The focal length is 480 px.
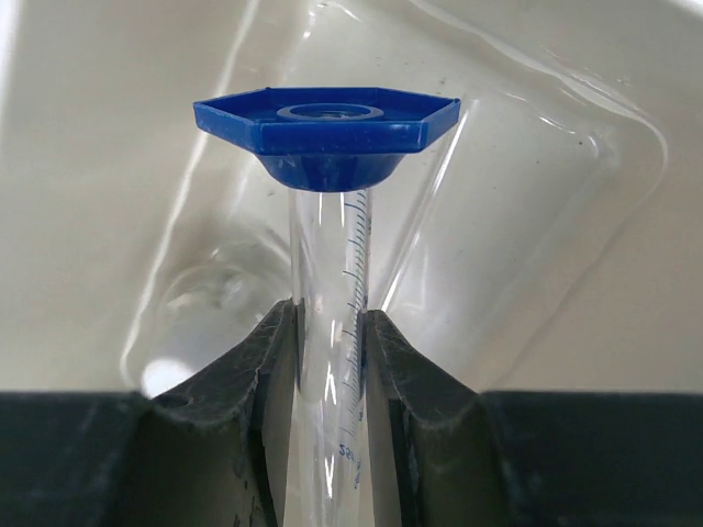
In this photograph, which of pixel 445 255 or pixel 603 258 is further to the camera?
pixel 445 255

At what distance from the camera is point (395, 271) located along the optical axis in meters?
0.265

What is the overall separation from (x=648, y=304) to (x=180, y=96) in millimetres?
233

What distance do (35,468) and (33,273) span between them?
0.174 metres

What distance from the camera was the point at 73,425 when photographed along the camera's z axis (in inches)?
1.28

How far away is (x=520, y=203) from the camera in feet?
0.777

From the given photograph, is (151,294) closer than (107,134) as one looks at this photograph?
No

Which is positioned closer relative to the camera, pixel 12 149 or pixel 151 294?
pixel 12 149

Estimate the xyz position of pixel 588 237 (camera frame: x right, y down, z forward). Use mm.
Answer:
(113, -12, 229)

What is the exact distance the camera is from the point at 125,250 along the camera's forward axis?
0.222 metres

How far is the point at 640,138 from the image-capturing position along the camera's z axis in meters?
0.216

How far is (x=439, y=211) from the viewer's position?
0.249 m

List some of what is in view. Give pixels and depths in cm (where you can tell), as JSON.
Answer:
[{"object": "white bin", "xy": [92, 166], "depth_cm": 17.0}, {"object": "clear graduated cylinder", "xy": [332, 251]}]

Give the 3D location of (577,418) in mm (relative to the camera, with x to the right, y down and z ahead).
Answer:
(16, 11, 34)

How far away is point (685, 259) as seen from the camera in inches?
8.63

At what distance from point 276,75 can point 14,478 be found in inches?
9.44

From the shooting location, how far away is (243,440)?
0.210 feet

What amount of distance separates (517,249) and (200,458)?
0.221m
